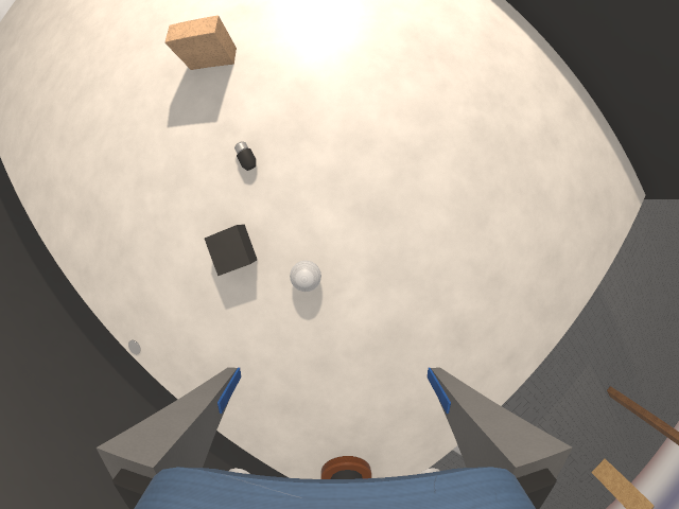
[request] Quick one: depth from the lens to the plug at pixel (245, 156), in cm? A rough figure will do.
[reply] It's 36 cm away.
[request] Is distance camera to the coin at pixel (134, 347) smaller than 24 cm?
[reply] no
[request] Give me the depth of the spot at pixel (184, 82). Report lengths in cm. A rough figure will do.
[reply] The spot at pixel (184, 82) sits about 36 cm away.
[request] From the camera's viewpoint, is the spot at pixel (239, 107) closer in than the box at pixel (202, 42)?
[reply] no
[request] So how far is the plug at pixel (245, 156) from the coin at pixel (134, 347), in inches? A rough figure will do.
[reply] 14 in or so.
